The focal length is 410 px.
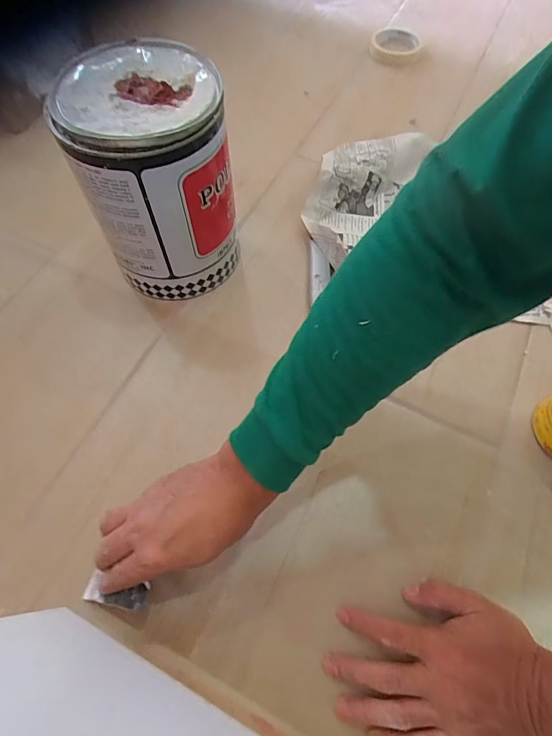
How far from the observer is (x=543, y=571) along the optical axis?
0.391 meters

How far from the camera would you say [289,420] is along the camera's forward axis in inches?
11.94

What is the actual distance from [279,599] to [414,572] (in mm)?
131

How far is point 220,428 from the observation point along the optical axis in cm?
44.8

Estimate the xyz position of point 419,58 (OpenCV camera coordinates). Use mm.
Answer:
(276, -596, 791)

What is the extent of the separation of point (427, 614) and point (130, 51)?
2.013 ft

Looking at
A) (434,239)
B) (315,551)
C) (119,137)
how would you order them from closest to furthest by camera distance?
(434,239) < (119,137) < (315,551)

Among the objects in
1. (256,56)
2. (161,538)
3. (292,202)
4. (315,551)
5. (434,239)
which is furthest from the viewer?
(256,56)

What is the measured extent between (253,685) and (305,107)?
2.862 feet

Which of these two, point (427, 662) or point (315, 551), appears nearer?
point (427, 662)

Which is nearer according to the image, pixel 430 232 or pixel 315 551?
pixel 430 232

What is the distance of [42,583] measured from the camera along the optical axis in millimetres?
387

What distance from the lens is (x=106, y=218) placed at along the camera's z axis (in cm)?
42.8

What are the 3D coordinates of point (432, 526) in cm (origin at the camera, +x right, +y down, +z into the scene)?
(15.5, 15.7, 40.9)

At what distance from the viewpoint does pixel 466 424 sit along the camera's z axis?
46.8 cm

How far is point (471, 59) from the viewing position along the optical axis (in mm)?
785

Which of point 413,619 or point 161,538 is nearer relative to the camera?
point 161,538

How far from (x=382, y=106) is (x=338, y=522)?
72.6cm

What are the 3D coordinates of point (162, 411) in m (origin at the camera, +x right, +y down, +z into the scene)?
(-0.127, 0.049, 0.458)

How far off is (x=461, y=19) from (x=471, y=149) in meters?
0.954

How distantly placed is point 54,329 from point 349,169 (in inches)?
17.87

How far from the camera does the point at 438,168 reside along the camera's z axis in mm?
238

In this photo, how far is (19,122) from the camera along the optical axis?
69.2 centimetres
